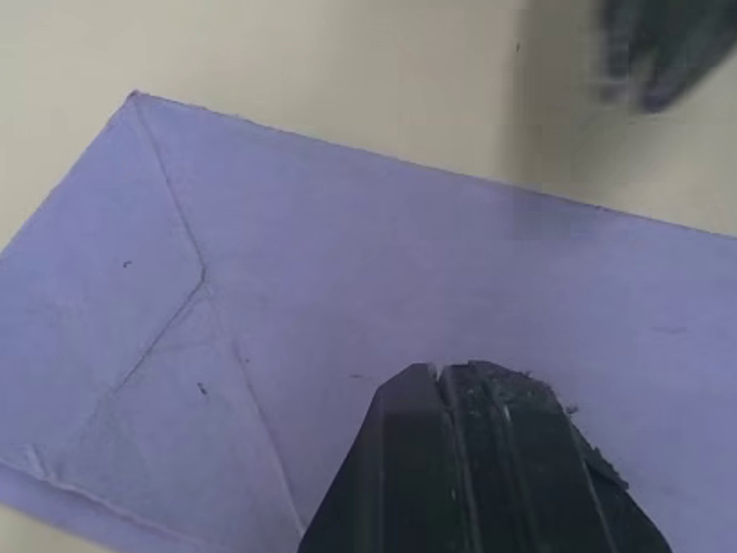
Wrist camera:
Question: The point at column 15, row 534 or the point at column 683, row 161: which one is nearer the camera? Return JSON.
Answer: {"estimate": "point at column 15, row 534"}

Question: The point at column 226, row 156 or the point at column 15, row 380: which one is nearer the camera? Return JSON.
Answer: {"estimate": "point at column 15, row 380"}

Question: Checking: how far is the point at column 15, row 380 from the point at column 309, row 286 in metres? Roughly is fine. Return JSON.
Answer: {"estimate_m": 0.04}

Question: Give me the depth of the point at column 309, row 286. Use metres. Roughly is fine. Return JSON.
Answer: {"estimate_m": 0.11}

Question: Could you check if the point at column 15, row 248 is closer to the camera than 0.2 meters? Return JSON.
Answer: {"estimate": true}

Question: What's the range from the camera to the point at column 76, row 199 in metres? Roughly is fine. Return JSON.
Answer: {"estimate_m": 0.12}

